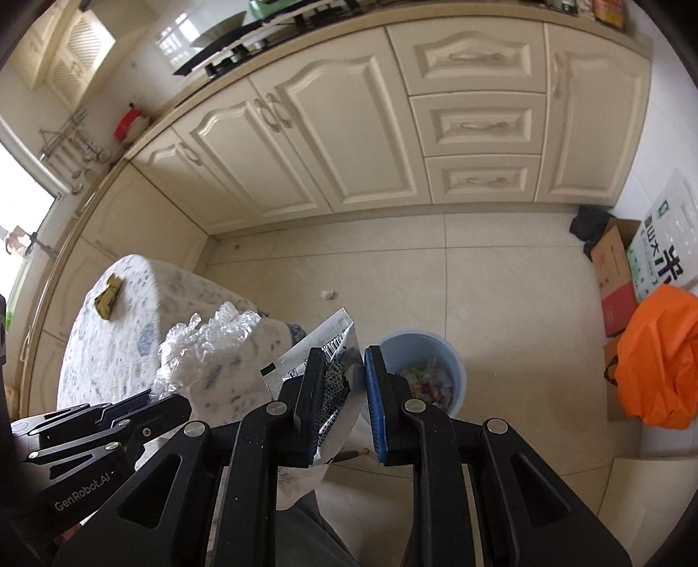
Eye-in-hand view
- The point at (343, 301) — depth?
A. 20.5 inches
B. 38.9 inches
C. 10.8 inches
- B
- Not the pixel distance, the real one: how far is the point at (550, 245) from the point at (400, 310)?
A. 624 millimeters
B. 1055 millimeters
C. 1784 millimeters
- A
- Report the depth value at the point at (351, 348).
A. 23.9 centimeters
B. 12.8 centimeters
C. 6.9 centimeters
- B
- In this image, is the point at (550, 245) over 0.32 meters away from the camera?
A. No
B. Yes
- B
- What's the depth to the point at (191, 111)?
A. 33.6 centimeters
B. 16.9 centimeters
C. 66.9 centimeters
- C
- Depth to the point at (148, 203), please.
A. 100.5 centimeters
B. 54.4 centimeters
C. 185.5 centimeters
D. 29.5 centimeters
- A
